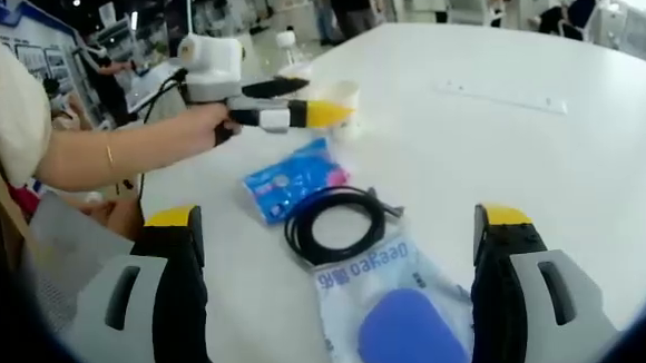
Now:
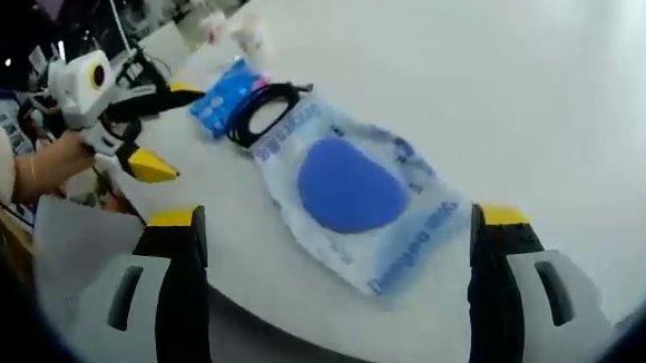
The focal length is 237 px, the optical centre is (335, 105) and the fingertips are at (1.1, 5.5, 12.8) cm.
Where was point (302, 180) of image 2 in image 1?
[366, 330]
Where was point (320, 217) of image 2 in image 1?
out of view
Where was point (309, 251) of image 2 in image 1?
out of view
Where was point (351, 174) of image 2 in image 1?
[422, 338]
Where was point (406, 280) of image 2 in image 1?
out of view
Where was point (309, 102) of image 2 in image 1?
[397, 240]
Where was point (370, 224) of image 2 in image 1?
out of view
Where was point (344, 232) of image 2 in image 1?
out of view
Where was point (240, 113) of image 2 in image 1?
[305, 207]
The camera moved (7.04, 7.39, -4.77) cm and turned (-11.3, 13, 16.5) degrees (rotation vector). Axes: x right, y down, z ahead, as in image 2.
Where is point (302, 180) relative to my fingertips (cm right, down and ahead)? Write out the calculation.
Match in image 1: (366, 330)
Lens distortion: too large to triangulate
Depth by eye ≈ 21.4 cm
Right of the camera ≈ -3.1 cm
Down from the camera ≈ 7.1 cm
From the fingertips = (right, down, depth) - fingertips = (-3.1, 7.1, 21.4) - (1.1, 5.5, 12.8) = (-4.2, 1.6, 8.6) cm
Between the fingers? no
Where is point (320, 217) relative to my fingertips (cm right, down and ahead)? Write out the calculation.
Match in image 1: out of view, so can't triangulate
Depth by eye ≈ 18.4 cm
Right of the camera ≈ -1.3 cm
Down from the camera ≈ 9.5 cm
From the fingertips = (right, down, depth) - fingertips = (-1.3, 9.5, 18.4) - (1.1, 5.5, 12.8) = (-2.4, 4.0, 5.6) cm
Between the fingers? no
